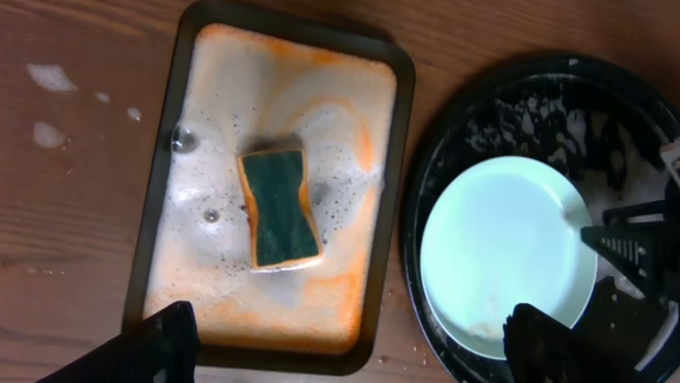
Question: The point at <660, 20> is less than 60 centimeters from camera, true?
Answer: Yep

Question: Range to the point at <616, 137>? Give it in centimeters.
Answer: 39.6 centimeters

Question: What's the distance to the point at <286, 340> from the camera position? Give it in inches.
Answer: 12.8 inches

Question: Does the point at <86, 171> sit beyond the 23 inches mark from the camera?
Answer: Nope

